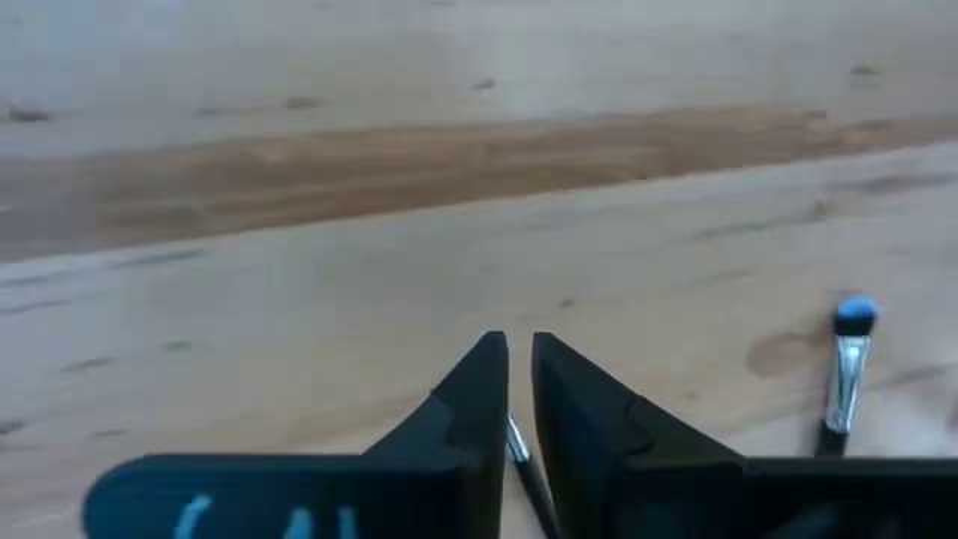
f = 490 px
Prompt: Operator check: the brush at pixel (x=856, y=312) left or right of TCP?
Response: right

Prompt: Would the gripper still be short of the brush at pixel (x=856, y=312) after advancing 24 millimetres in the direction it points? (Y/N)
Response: Y.

